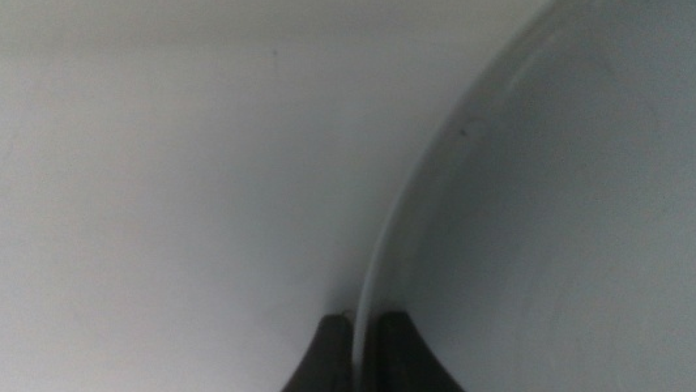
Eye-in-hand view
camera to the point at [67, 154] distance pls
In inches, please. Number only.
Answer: 3.9
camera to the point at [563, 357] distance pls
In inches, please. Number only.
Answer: 5.0
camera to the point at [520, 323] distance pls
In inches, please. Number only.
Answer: 4.9
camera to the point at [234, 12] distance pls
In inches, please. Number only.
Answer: 3.8
